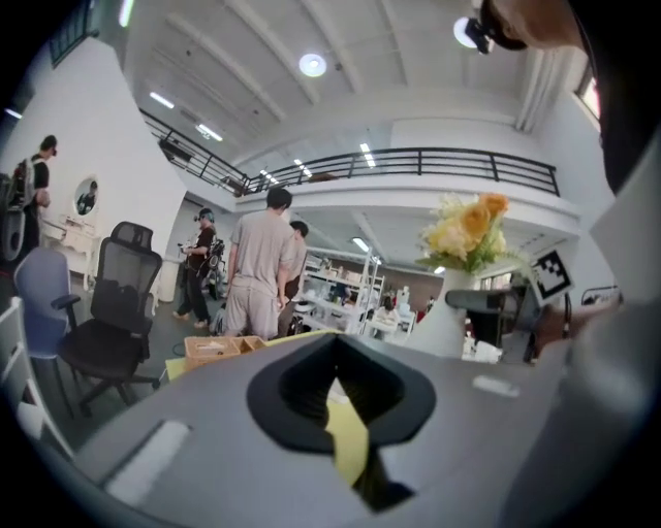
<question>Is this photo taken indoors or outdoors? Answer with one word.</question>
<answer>Indoors</answer>
<question>What's nearer the camera in this picture, the point at (270,142) or the point at (357,302)?</question>
<answer>point at (357,302)</answer>
<question>How far is the point at (459,167) from the bouquet located at (469,230)? I need it in cm. Number only.</question>
<answer>305</answer>
<question>What distance is the point at (311,198) from the camera at? I need it in cm. Number only.</question>
<answer>290</answer>
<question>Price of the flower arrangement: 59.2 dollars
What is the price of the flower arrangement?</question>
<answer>The flower arrangement costs 59.2 dollars.</answer>
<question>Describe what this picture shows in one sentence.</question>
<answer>A fisheye view over a grey tabletop shows a black object with a yellow strip, a vase of yellow and orange flowers, and several people standing in a large room with an upper railing.</answer>
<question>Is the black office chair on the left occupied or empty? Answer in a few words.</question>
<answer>It is empty.</answer>
